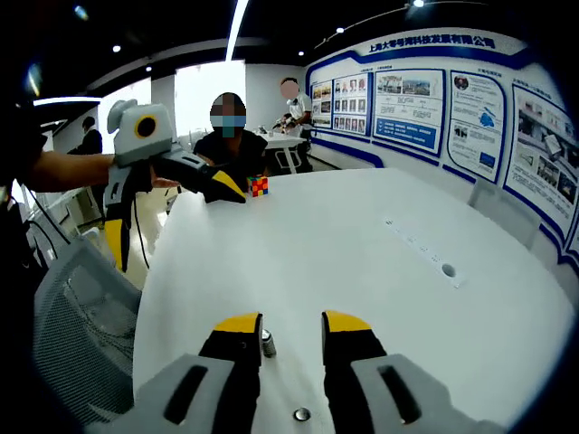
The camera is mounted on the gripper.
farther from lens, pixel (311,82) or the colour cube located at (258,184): Pixel (311,82)
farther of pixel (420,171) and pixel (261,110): Pixel (261,110)
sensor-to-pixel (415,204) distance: 1.9 ft
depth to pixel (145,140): 0.5 ft
